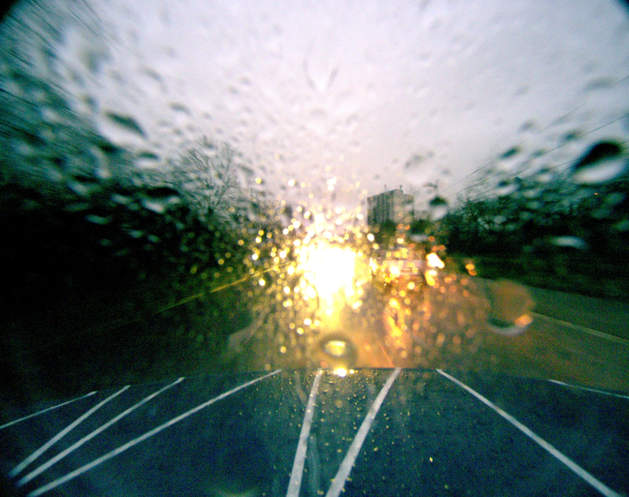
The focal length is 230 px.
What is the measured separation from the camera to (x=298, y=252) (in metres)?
60.1

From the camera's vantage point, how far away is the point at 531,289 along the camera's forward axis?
8.11 meters

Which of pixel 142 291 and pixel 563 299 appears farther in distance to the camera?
pixel 142 291

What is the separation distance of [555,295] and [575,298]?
58 cm

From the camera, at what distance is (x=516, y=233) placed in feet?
146

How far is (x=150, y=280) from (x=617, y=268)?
1044 inches

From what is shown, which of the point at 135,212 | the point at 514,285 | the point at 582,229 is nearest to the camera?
the point at 514,285

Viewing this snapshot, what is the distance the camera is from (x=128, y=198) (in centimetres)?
1411

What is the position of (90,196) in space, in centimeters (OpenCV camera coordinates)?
(-1168, -272, 1248)

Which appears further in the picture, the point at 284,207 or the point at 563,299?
the point at 284,207

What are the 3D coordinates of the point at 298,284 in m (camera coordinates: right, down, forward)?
(-0.75, 1.75, 11.15)

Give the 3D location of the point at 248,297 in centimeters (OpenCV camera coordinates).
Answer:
(-246, 181, 865)

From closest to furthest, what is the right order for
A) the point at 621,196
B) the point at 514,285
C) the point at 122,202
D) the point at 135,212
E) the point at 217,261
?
the point at 514,285 → the point at 135,212 → the point at 122,202 → the point at 217,261 → the point at 621,196

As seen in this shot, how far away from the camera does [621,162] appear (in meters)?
23.8

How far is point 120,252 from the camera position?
12228mm

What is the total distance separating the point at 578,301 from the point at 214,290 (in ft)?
39.6

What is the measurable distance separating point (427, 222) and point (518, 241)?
16679 mm

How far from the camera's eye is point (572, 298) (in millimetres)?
6690

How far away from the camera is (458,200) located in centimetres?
3305

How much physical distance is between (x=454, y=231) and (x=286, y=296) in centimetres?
6163

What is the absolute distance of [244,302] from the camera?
309 inches

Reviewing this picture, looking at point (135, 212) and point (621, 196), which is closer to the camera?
point (135, 212)

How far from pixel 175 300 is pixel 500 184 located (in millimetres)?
14085
